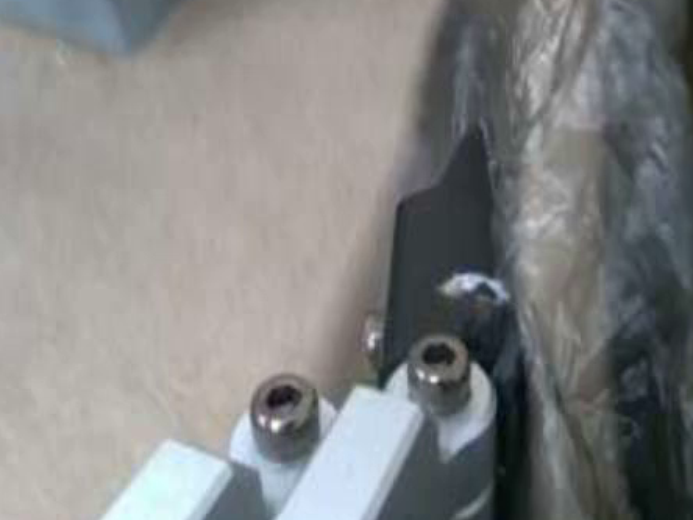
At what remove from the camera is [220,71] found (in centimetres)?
56.7

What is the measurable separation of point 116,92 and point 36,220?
92mm

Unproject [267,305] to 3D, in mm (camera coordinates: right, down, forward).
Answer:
(-45, 19, 467)

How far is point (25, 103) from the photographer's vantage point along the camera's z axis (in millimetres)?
581

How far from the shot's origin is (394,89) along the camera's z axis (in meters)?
0.53

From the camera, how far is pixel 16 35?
0.62m

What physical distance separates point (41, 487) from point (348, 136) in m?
0.24

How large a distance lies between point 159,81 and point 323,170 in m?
0.15

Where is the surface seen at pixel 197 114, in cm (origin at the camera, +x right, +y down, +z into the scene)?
(-10.2, -7.7, 55.0)

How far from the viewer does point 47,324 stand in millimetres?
487

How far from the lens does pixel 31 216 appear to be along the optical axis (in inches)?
20.82

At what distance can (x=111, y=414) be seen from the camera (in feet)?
1.48

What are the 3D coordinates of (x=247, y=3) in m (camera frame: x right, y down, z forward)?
(-0.075, -0.148, 0.597)

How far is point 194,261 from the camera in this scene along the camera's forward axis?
490mm

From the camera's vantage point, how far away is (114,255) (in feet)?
1.65
